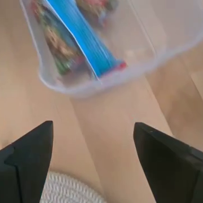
Query: Quick check: fingertips to the blue bar @ 84,36, along the approach axis, how far in metres? Round it.
Result: 0.12 m
Query: Given the wrist camera frame, should the end effector be moved up or down to point directly at the blue bar @ 84,36?
Result: Up
